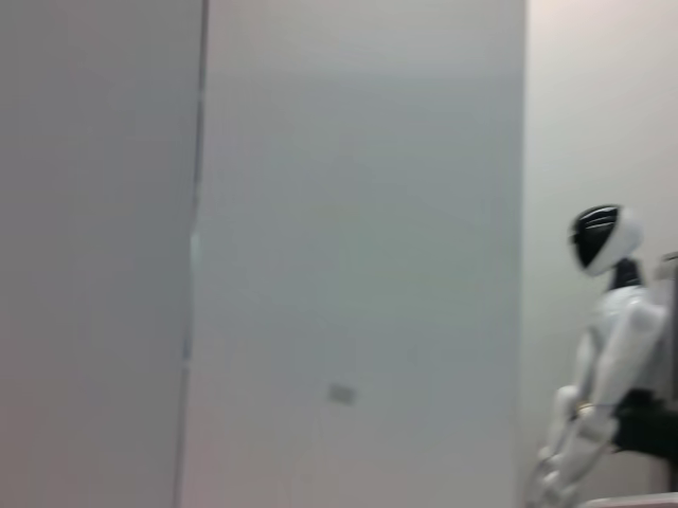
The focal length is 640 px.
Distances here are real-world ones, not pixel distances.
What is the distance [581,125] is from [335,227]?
1997mm

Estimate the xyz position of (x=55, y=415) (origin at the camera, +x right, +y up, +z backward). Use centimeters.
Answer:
(-24.0, -13.8, -56.6)

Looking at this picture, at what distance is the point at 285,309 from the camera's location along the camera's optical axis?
780 millimetres

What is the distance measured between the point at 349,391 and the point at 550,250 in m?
1.827

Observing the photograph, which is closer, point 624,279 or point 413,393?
point 413,393

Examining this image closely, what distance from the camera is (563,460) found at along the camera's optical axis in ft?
5.764

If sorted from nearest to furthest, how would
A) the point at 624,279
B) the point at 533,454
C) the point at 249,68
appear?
the point at 249,68 → the point at 624,279 → the point at 533,454

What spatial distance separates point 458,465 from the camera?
2.409 feet

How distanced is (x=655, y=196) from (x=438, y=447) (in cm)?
203.1

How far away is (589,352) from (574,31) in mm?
1319

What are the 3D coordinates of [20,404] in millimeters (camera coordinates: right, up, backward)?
(-250, -119, -524)

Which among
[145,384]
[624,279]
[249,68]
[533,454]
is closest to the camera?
[145,384]

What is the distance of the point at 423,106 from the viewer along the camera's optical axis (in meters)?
0.770

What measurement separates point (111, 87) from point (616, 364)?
1.516 meters

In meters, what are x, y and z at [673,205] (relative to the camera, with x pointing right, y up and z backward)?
(1.253, 0.189, -2.396)

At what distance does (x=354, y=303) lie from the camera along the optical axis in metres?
0.767

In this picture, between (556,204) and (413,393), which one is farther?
(556,204)

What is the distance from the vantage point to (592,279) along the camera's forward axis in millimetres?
2354

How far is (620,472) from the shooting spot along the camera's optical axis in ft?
7.367

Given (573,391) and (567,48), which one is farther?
(567,48)

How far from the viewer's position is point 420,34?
77.7 centimetres

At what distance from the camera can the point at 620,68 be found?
249.5 cm

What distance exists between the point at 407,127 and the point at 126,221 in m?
0.341
